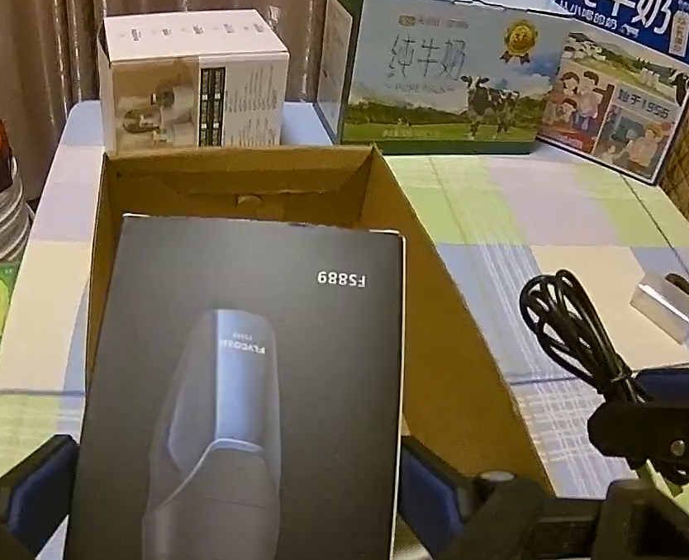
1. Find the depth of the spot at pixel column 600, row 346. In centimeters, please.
21 centimetres
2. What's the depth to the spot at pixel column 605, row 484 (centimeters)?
44 centimetres
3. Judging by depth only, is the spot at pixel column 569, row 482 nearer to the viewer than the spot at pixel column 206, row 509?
Nope
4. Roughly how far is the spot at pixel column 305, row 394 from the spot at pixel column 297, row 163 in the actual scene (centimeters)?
34 centimetres
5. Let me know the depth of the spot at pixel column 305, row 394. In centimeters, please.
14 centimetres
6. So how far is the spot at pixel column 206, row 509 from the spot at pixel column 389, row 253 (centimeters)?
8 centimetres
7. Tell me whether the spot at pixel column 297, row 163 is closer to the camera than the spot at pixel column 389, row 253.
Nope
